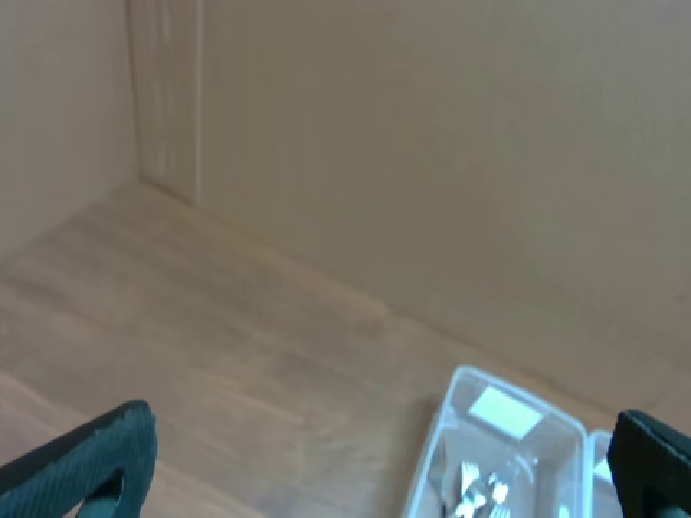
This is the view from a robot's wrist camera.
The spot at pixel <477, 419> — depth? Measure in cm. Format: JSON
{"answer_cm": 64.2}

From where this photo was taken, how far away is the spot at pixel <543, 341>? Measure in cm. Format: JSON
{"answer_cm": 70.0}

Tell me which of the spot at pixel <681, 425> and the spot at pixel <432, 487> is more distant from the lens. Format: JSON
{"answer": "spot at pixel <681, 425>"}

